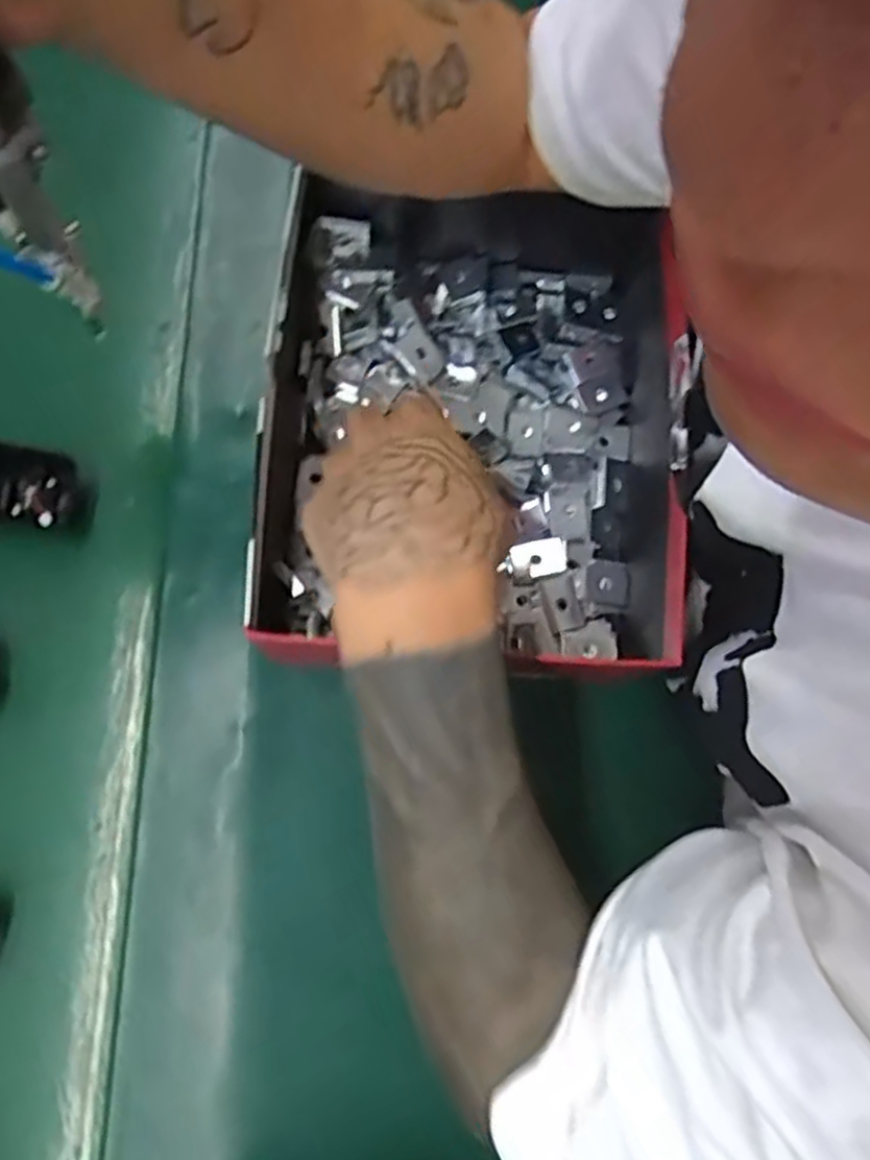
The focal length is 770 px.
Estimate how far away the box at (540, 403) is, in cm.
39.9
